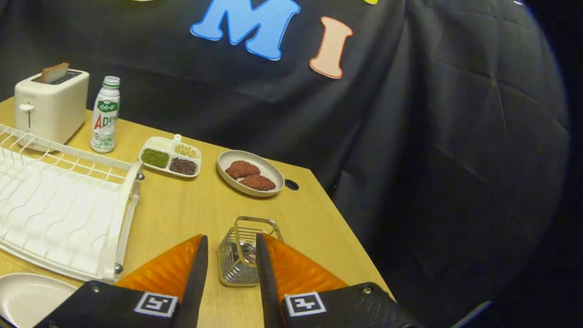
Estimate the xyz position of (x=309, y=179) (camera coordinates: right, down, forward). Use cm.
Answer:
(6.6, 6.2, 81.9)

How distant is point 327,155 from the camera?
105.7 centimetres

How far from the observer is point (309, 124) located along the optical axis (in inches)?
37.09

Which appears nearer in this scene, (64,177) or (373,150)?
(64,177)

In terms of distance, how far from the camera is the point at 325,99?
91.3cm

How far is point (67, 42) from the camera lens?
15.02 inches

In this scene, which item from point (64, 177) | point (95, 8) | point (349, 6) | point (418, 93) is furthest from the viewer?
point (418, 93)

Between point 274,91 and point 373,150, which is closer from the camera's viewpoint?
point 274,91

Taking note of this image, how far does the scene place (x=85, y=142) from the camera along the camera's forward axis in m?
0.378

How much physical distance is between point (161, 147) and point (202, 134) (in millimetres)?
284

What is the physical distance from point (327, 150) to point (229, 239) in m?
0.791

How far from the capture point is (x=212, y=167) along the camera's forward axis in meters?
0.592

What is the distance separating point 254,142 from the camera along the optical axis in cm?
89.2

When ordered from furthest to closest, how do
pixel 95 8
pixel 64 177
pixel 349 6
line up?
1. pixel 349 6
2. pixel 95 8
3. pixel 64 177

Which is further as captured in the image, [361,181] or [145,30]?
[361,181]

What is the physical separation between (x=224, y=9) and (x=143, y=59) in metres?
0.342

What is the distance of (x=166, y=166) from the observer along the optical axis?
1.522 feet

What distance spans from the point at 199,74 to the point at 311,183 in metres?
0.573

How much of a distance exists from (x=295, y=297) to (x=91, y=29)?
0.918 meters

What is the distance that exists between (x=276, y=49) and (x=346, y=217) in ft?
2.861

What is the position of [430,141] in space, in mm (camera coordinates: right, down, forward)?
(576, -85, 813)

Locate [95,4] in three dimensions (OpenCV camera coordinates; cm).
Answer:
(-60.7, -61.6, 36.1)

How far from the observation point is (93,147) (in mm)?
371
